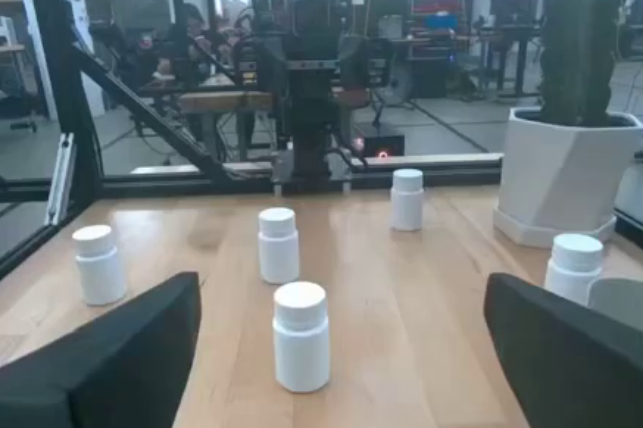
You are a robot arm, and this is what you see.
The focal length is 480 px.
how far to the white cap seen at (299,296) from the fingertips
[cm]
22.6
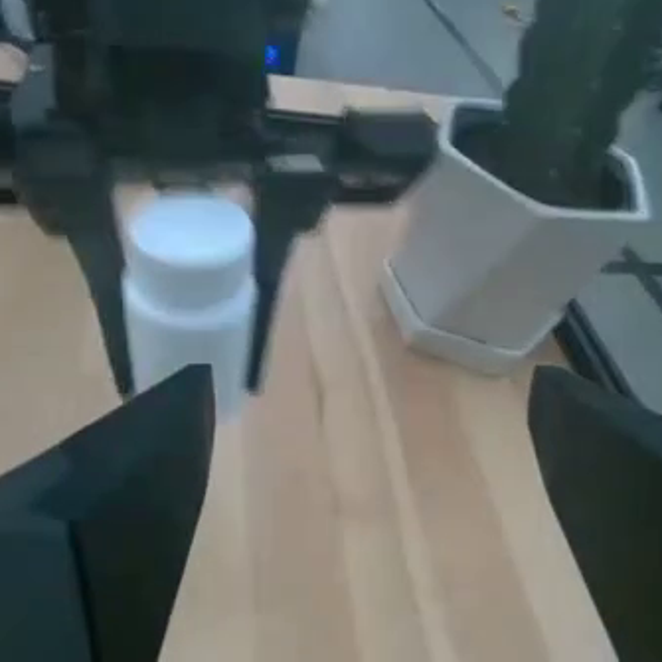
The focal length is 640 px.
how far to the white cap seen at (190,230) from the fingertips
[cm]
9.9
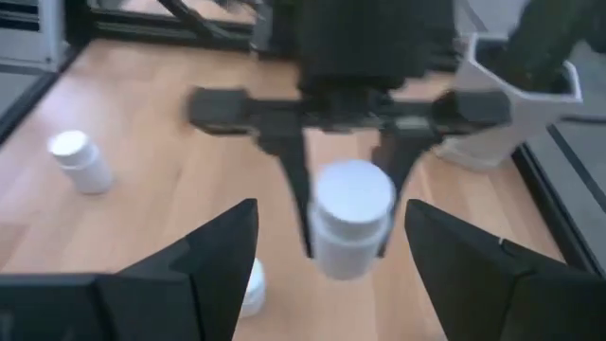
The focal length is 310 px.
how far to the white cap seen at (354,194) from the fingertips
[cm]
3.9
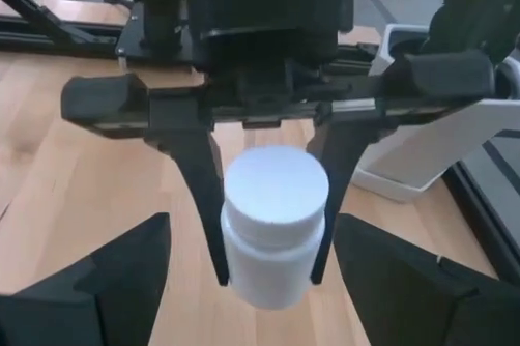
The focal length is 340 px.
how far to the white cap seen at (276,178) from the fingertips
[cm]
2.4
